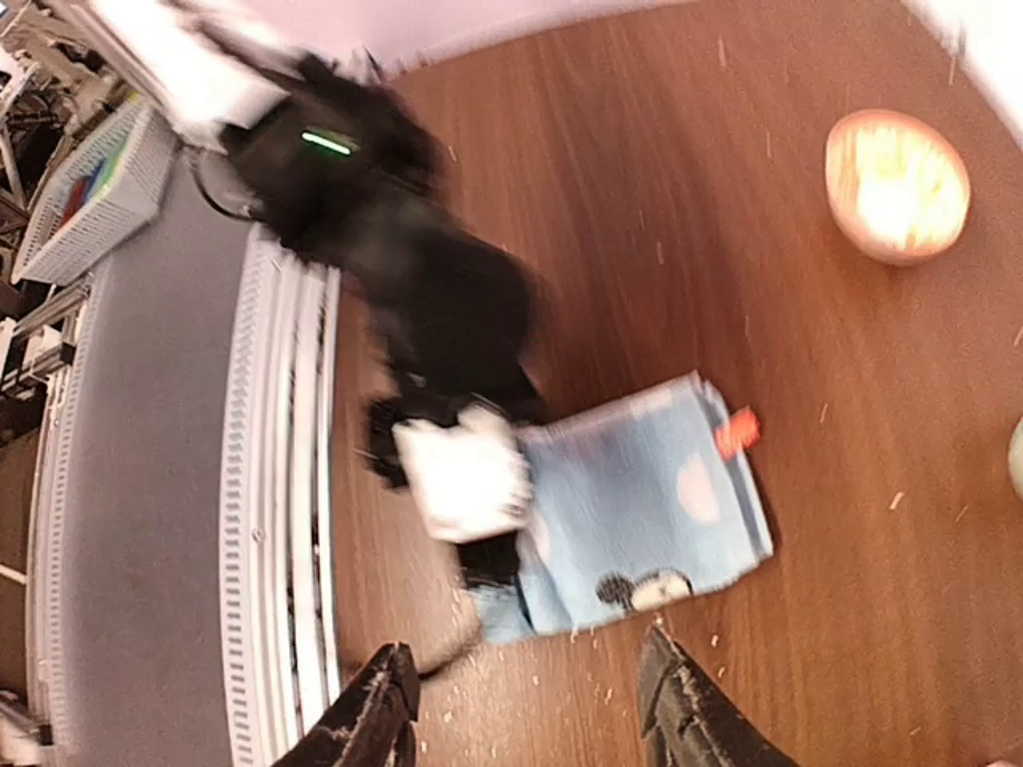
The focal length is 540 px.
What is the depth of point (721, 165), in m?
0.417
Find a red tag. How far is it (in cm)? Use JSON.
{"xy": [740, 432], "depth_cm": 32.5}
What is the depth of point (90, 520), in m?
0.492
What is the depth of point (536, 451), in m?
0.367
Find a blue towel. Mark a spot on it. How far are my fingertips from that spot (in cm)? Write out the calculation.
Where the fingertips would meet: pixel (528, 670), depth ≈ 9.2 cm
Blue towel: pixel (644, 523), depth ≈ 33.1 cm
Forward = object depth - fingertip depth = 33.1 - 9.2 = 23.9 cm
Right of the fingertips ≈ 7.8 cm
Down from the fingertips ≈ 3.6 cm
Distance = √(forward² + right² + down²) = √(23.9² + 7.8² + 3.6²) = 25.4 cm
